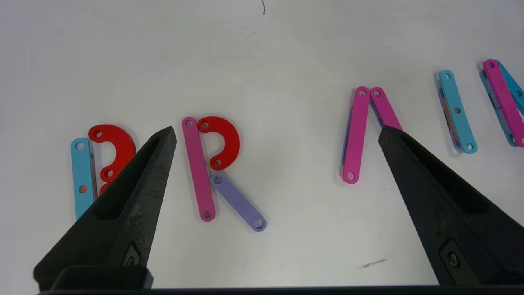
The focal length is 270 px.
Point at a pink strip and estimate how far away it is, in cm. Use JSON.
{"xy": [190, 127], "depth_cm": 33.2}
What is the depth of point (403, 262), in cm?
31.4
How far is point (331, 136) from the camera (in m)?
0.348
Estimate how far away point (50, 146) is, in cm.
32.1
